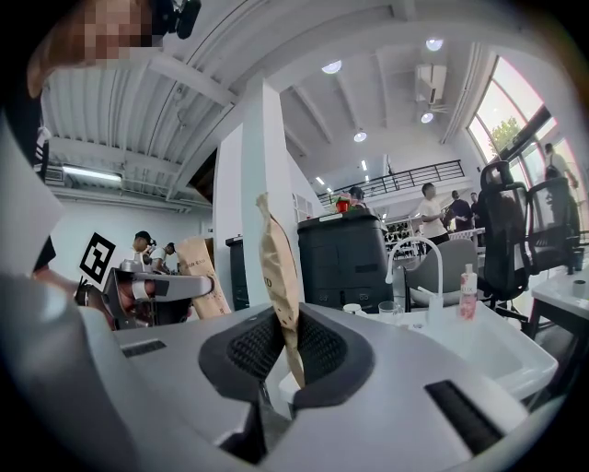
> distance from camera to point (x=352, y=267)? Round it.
72 centimetres.
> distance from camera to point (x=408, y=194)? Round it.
432 centimetres.
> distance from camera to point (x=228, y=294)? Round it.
129 centimetres.
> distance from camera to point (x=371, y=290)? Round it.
67 centimetres.
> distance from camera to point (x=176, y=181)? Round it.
210 centimetres.
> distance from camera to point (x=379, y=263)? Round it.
67 centimetres.
